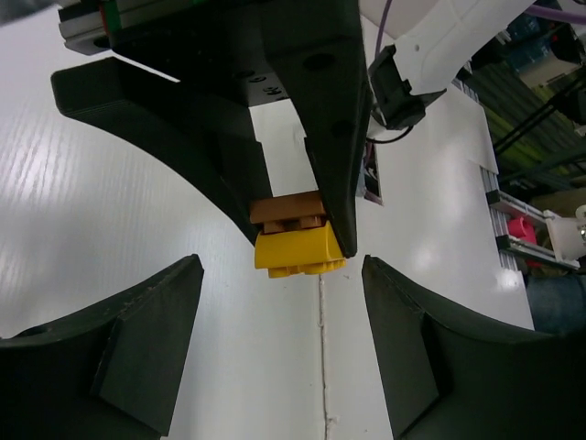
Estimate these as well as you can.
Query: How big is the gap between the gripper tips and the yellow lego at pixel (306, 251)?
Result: 1.2cm
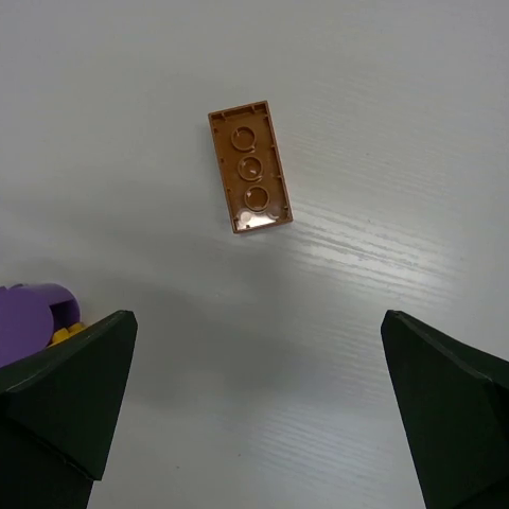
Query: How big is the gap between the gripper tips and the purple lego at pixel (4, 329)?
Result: 15.2cm
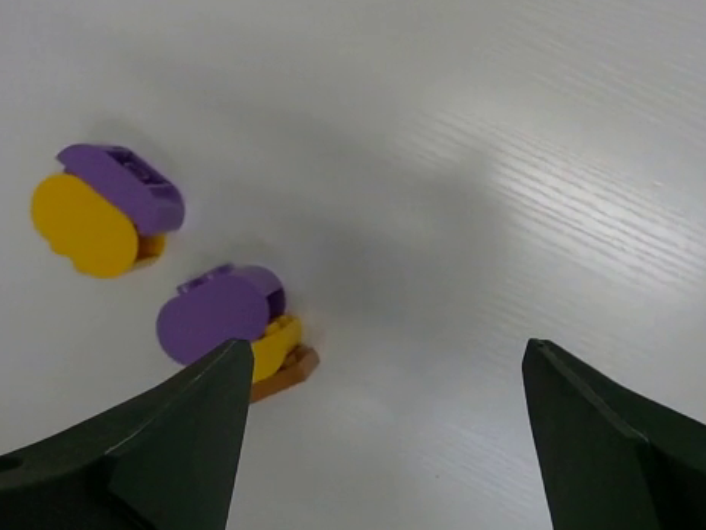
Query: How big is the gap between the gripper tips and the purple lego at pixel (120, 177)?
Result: 21.1cm
